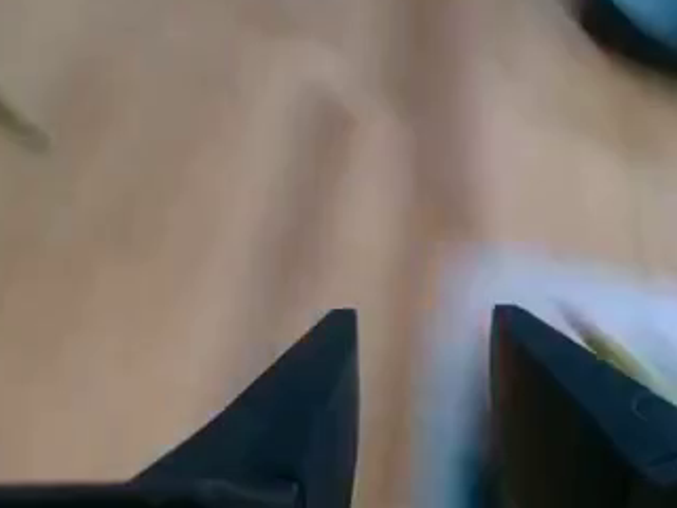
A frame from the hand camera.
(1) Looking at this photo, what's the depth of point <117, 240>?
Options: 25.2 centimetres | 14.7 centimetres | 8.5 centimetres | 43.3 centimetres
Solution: 25.2 centimetres
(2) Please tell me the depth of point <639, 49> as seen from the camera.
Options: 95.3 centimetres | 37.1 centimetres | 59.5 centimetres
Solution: 37.1 centimetres
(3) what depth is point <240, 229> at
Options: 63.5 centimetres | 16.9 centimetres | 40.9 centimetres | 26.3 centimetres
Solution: 26.3 centimetres
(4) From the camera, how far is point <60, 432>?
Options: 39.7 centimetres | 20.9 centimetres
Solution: 20.9 centimetres
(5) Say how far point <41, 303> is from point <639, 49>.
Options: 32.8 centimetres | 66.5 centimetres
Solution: 32.8 centimetres
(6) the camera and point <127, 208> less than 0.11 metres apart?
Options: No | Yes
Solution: No
